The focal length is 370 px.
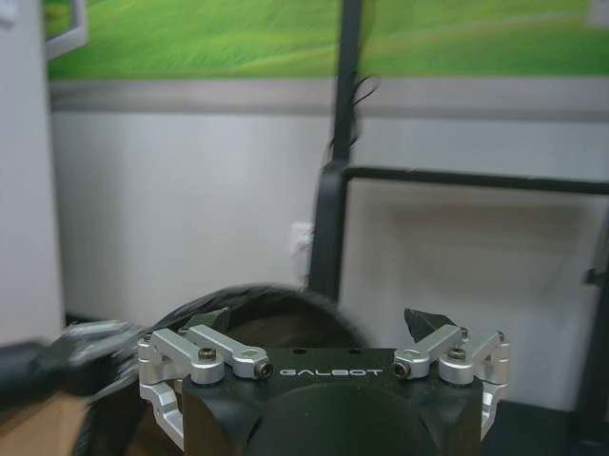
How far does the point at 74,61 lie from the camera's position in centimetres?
101.6

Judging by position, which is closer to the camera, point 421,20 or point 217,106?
point 421,20

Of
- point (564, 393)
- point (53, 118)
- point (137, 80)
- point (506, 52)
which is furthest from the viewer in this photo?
point (53, 118)

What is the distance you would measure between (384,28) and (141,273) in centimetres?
89.9

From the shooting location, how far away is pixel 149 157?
1.007m

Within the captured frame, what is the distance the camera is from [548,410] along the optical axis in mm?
797

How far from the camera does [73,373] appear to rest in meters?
0.269

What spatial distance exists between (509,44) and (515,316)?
0.570 meters

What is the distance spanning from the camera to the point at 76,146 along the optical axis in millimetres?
1065

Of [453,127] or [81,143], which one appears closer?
[453,127]

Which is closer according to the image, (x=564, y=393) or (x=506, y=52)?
(x=506, y=52)

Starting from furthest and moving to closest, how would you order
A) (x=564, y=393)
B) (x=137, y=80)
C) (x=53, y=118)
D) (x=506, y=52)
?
(x=53, y=118) > (x=137, y=80) > (x=564, y=393) > (x=506, y=52)

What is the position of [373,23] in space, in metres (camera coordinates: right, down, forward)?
(0.157, -0.447, 0.795)

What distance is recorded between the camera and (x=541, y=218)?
769 mm

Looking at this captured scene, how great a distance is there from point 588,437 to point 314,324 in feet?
2.392

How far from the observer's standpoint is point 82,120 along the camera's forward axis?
1.044 metres

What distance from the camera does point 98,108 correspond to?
102.4 cm

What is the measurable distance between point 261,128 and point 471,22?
49.8 cm

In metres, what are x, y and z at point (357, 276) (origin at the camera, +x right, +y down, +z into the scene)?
(0.138, 0.111, 0.900)

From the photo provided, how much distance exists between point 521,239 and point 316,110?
53.1 cm

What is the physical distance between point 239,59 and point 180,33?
0.174 meters

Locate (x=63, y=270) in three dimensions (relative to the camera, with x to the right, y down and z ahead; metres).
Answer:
(-0.741, 0.123, 1.158)

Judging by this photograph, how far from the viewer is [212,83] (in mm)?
919
